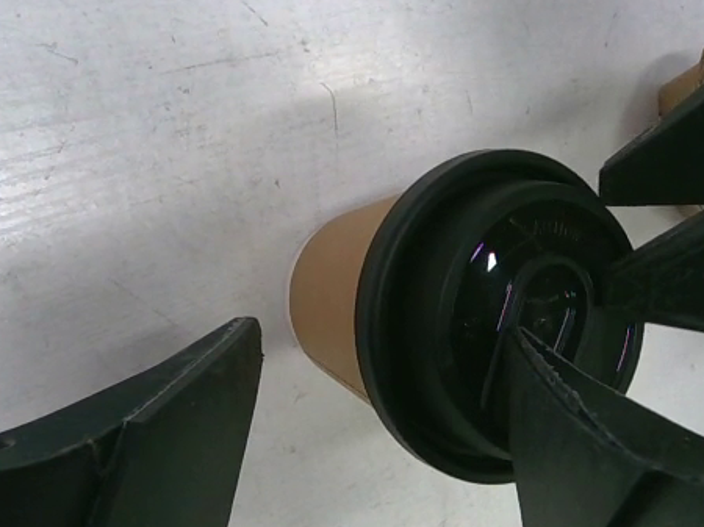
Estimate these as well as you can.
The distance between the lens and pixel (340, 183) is 0.241 m.
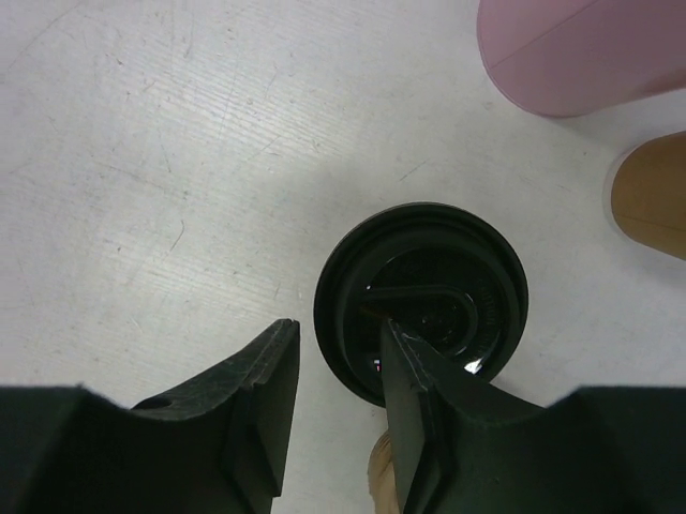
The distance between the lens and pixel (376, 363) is 0.165 m.
